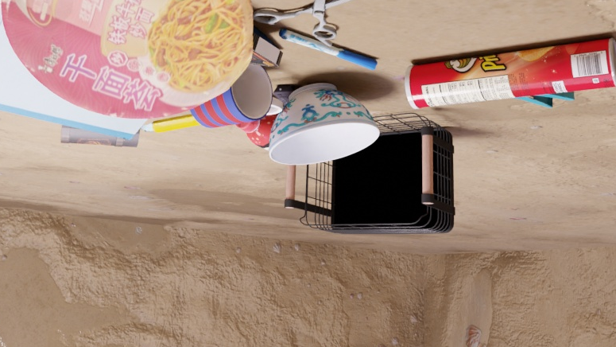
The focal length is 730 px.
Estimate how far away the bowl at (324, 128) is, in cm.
95.2
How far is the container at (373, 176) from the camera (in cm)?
111.7
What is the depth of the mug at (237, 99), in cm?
90.2
